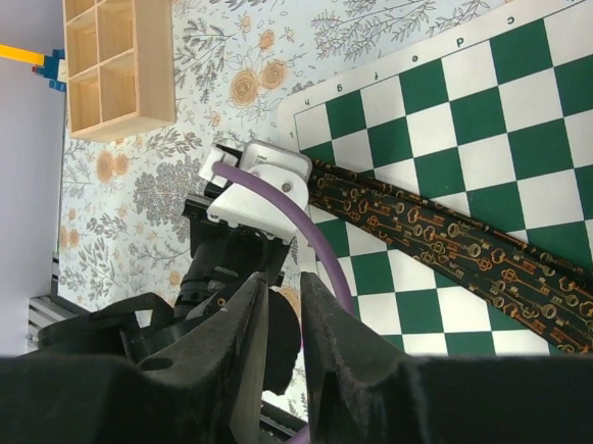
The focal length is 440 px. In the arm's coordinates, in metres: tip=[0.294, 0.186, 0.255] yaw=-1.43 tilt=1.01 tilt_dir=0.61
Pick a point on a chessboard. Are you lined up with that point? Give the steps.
Chessboard: pixel (532, 118)
Where the gripper would land if it went straight down: (467, 246)
Gap right in the picture ≈ 0.043 m
Gap up in the picture ≈ 0.094 m
Picture right, in the arm's axes = (cos(yaw), sin(yaw)) = (cos(-1.43), sin(-1.43)) = (0.140, -0.990)
Picture up, in the arm's axes = (-sin(yaw), cos(yaw)) = (0.990, 0.140)
Move = gap right × picture right + gap up × picture up = 0.043 × (0.140, -0.990) + 0.094 × (0.990, 0.140) = (0.099, -0.029) m
Target = tip + move = (0.294, 0.186) + (0.099, -0.029) = (0.393, 0.157) m
Distance to move = √(0.099² + (-0.029)²) = 0.103 m
Lined up (within 0.02 m)? 0.103 ≥ 0.02, so no
